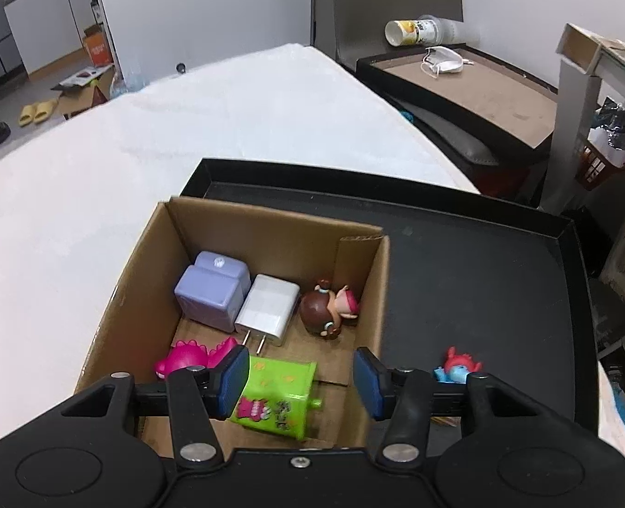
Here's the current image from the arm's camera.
camera depth of the cardboard box at x=137, y=289: 20.4 cm
camera depth of the brown-haired figurine at x=327, y=312: 25.0 cm
camera depth of the black tray at x=475, y=289: 30.0 cm
camera depth of the white-covered table at x=59, y=196: 37.7 cm
camera depth of the purple block at x=211, y=296: 23.4 cm
